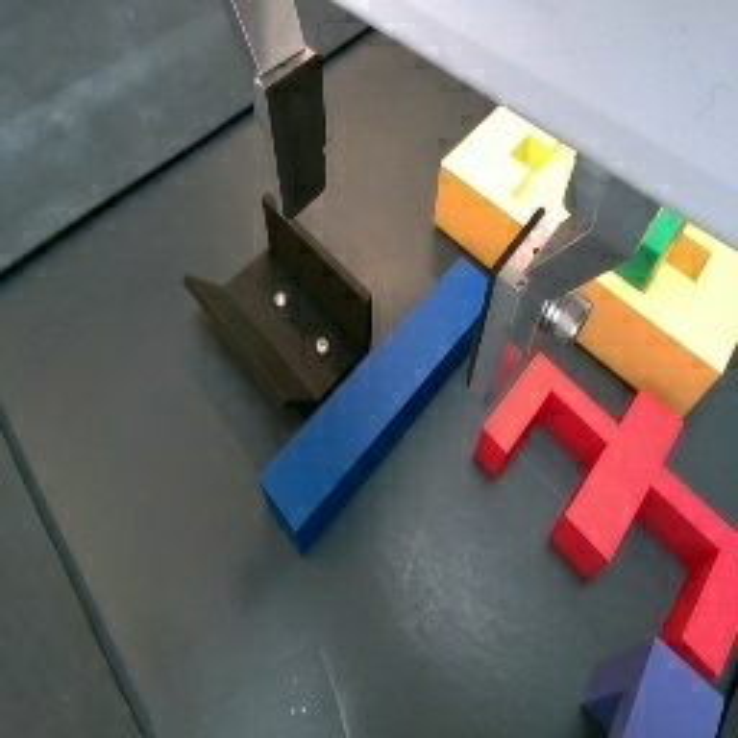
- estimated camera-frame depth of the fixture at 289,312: 36.5 centimeters
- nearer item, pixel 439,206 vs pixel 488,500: Pixel 488,500
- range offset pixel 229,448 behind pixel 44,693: 9.2 centimeters
